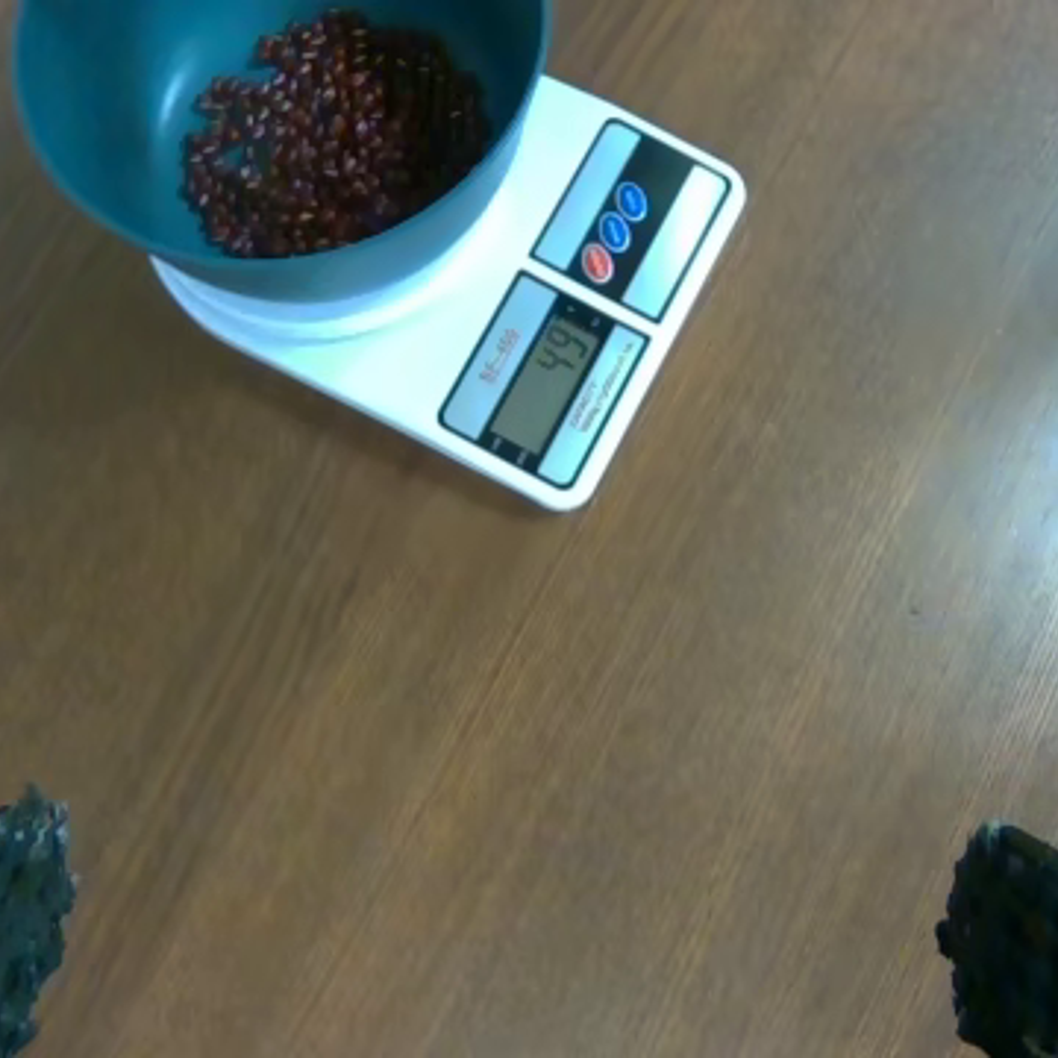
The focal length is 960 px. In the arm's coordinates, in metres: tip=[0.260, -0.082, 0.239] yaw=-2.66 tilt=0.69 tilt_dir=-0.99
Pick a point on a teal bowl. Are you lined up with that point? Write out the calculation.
Teal bowl: pixel (116, 57)
Where the gripper would land if lowered vertically: (577, 786)
Offset right in the picture ~ -0.157 m
Offset up in the picture ~ 0.247 m
Picture right, in the arm's axes = (cos(yaw), sin(yaw)) = (cos(-2.66), sin(-2.66)) = (-0.886, -0.463)
Picture up, in the arm's axes = (-sin(yaw), cos(yaw)) = (0.463, -0.886)
Move = offset right * picture right + offset up * picture up = -0.157 * (-0.886, -0.463) + 0.247 * (0.463, -0.886) = (0.253, -0.146) m
New position = tip + move = (0.260, -0.082) + (0.253, -0.146) = (0.513, -0.228) m
Distance to move = sqrt(0.253**2 + (-0.146)**2) = 0.292 m
Lined up (within 0.02 m)? 0.292 >= 0.02, so no
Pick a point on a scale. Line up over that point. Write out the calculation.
Scale: pixel (501, 354)
Where the gripper would land if lowered vertically: (577, 786)
Offset right in the picture ~ -0.026 m
Offset up in the picture ~ 0.155 m
Picture right, in the arm's axes = (cos(yaw), sin(yaw)) = (cos(-2.66), sin(-2.66)) = (-0.886, -0.463)
Picture up, in the arm's axes = (-sin(yaw), cos(yaw)) = (0.463, -0.886)
Move = offset right * picture right + offset up * picture up = -0.026 * (-0.886, -0.463) + 0.155 * (0.463, -0.886) = (0.095, -0.125) m
New position = tip + move = (0.260, -0.082) + (0.095, -0.125) = (0.355, -0.207) m
Distance to move = sqrt(0.095**2 + (-0.125)**2) = 0.157 m
Already lined up (within 0.02 m)? 0.157 >= 0.02, so no
